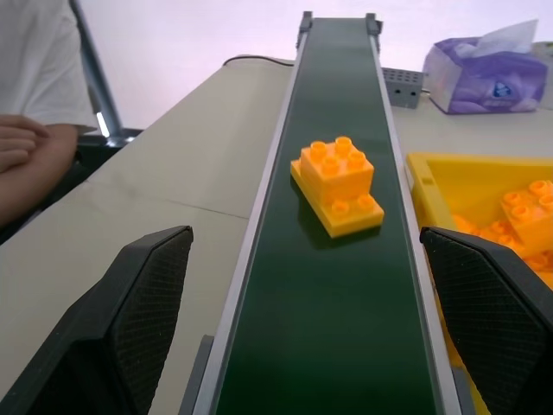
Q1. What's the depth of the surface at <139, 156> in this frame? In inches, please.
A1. It's 15.0 inches away.

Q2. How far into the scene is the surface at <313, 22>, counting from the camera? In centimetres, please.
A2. About 54.6 centimetres from the camera.

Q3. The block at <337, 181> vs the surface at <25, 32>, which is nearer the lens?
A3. Pretty sure it's the block at <337, 181>.

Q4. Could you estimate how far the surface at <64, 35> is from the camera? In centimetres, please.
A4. I'd say 63.1 centimetres.

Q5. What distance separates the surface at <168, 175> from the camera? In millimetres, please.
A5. Close to 354 millimetres.

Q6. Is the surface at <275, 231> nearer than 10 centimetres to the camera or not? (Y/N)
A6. N

